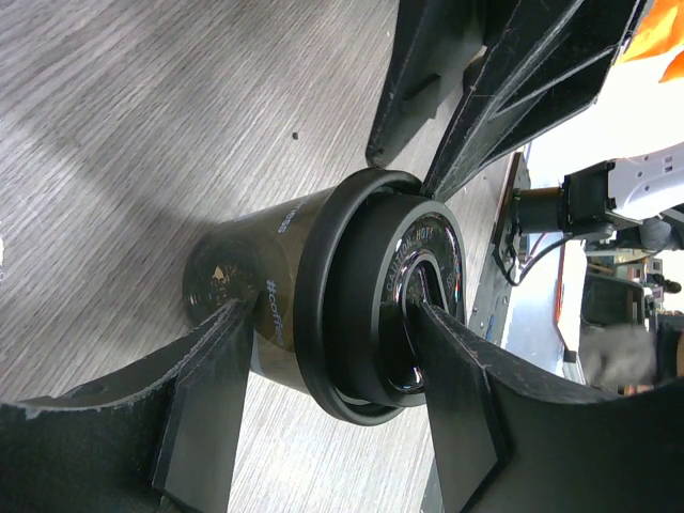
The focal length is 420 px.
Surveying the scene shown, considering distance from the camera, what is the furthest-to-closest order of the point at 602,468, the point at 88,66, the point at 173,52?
the point at 173,52
the point at 88,66
the point at 602,468

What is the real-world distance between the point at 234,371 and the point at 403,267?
5.9 centimetres

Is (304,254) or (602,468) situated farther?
(304,254)

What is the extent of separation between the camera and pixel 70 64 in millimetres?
154

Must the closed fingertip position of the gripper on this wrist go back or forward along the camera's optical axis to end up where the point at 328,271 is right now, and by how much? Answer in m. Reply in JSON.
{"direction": "back", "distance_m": 0.030}

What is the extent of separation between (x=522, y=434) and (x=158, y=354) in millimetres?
76

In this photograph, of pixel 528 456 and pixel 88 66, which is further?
pixel 88 66

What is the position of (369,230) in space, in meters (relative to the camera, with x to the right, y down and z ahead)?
(0.008, -0.008, 0.124)

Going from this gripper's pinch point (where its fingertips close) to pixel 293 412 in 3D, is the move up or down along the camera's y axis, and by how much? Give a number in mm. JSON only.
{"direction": "down", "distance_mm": 72}

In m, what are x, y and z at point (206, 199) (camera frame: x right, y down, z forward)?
(-0.065, -0.029, 0.201)

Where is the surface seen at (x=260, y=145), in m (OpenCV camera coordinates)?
(-0.045, -0.062, 0.229)

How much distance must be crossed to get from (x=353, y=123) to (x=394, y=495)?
0.962 ft

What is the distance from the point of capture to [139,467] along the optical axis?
64 mm

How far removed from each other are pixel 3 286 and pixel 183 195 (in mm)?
77

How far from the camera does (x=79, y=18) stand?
0.157m

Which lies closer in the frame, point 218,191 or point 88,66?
point 88,66

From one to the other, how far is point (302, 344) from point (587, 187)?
510 mm

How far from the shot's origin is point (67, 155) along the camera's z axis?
0.154m

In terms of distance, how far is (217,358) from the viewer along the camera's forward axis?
4.05 inches

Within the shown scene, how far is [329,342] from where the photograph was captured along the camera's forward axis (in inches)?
4.86

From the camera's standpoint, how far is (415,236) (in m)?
0.135

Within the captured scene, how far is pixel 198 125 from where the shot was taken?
198mm

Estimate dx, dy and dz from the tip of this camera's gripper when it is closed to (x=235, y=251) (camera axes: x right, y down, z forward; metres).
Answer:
(-0.036, -0.021, 0.007)

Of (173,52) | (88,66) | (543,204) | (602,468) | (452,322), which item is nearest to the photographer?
(602,468)

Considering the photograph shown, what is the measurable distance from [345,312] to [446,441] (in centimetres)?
4.3

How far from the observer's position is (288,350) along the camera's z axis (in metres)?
0.131

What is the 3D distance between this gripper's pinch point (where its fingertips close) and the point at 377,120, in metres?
0.071
